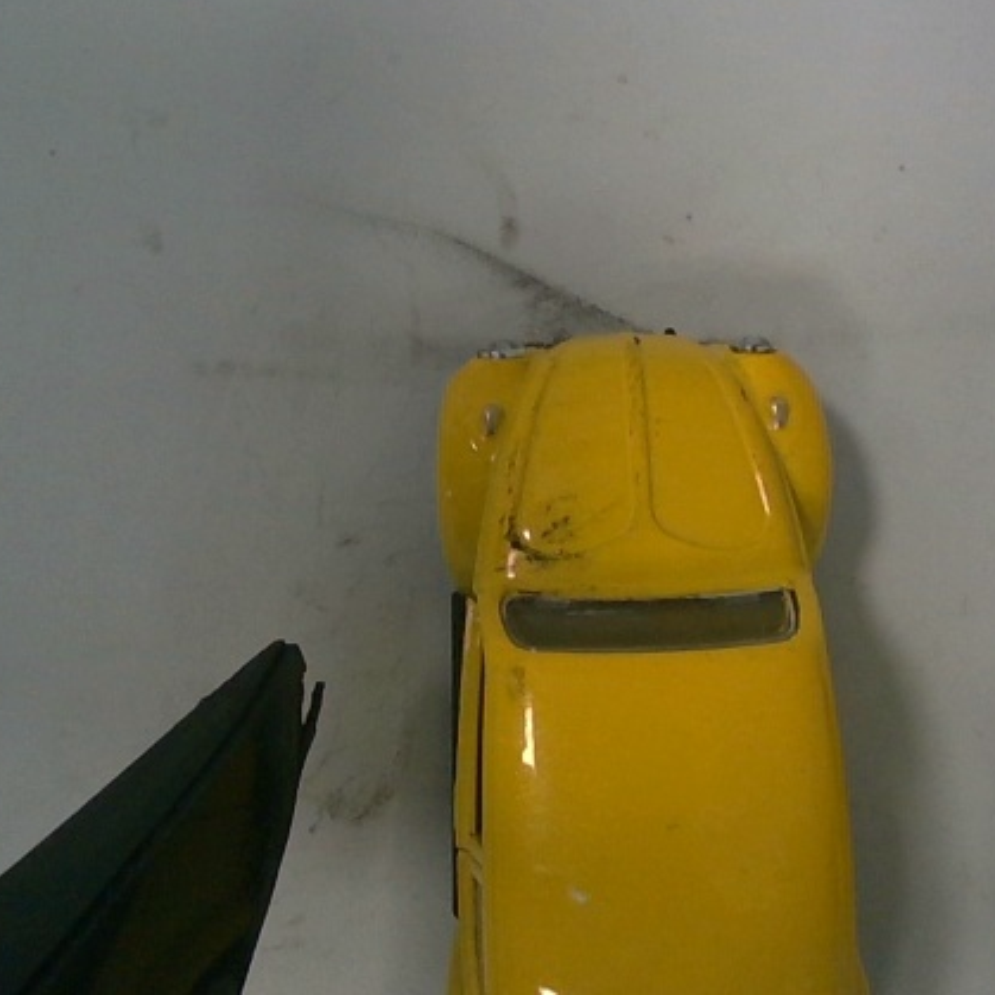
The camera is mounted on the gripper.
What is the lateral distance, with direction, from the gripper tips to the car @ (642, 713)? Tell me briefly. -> Roughly 0.1 cm to the left for the car @ (642, 713).
